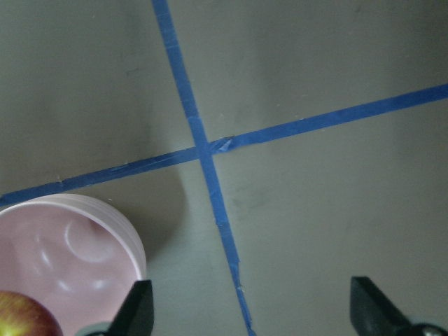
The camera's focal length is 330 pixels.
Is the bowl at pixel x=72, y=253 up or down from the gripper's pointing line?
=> Down.
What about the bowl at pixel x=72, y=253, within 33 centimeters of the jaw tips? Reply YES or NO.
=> YES.
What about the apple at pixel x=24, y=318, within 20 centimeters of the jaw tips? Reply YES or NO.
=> YES.
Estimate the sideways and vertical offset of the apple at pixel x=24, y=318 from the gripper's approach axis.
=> Left by 12.3 centimeters; down by 2.6 centimeters.
